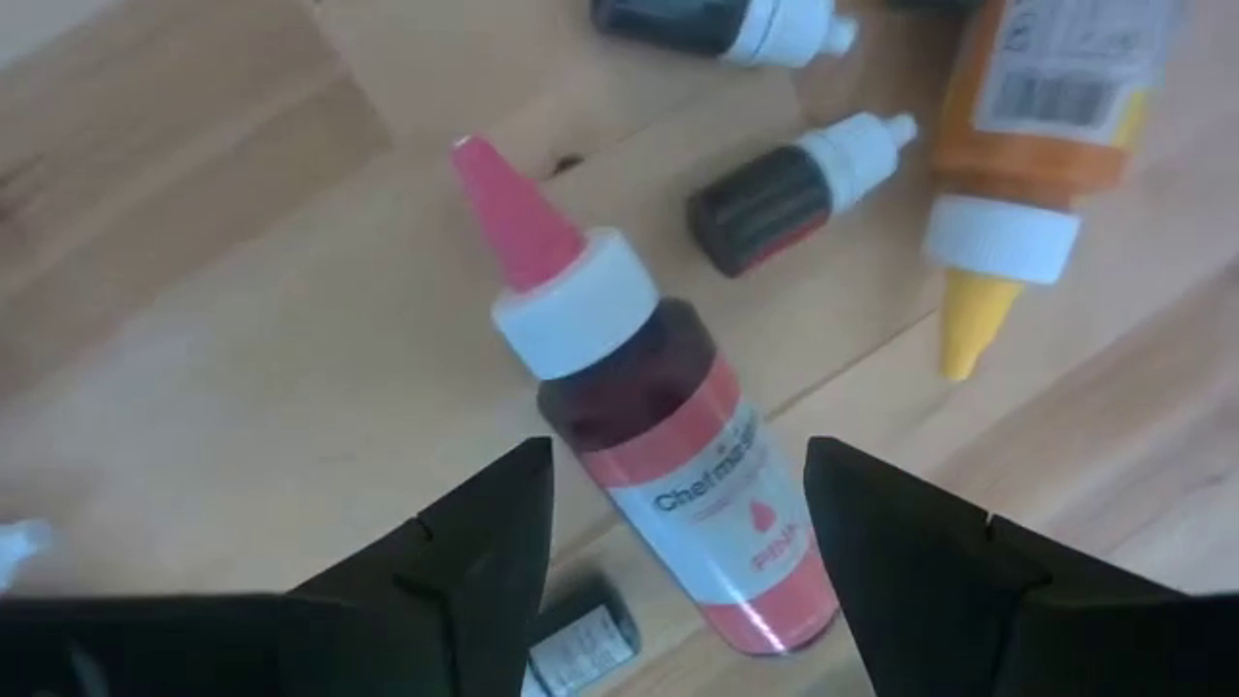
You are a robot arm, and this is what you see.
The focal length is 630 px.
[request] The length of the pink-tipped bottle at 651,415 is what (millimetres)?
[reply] 119 mm
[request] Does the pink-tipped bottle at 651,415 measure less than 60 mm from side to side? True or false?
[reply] True
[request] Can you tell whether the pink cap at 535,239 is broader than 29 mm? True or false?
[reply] False
